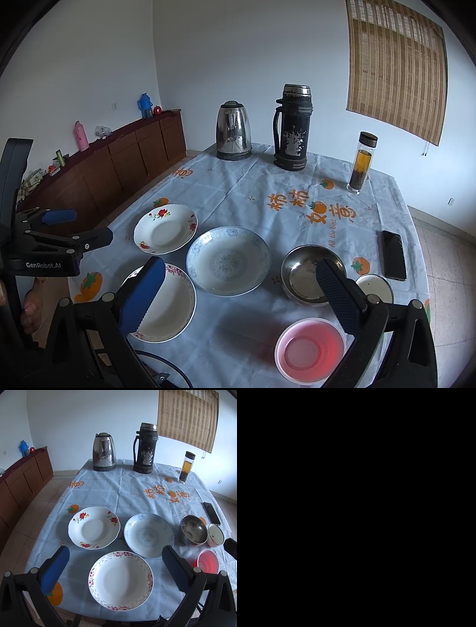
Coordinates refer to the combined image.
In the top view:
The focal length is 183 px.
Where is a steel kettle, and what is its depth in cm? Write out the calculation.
Location: (234, 131)
Opposite edges: (215, 132), (250, 129)
Apparent size = sqrt((250 - 215)^2 + (132 - 129)^2) = 35 px
Real size: about 14.8 cm
Distance from the camera = focal length * real size / apparent size = 183 * 14.8 / 35 = 77.4 cm
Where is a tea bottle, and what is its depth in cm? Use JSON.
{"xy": [362, 163], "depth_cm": 50.5}
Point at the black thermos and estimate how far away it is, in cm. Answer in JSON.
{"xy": [293, 129], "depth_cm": 58.9}
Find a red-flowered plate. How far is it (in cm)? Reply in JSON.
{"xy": [165, 229], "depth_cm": 46.7}
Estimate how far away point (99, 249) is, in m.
0.41
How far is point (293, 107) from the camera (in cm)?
54.1
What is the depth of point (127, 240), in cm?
43.7
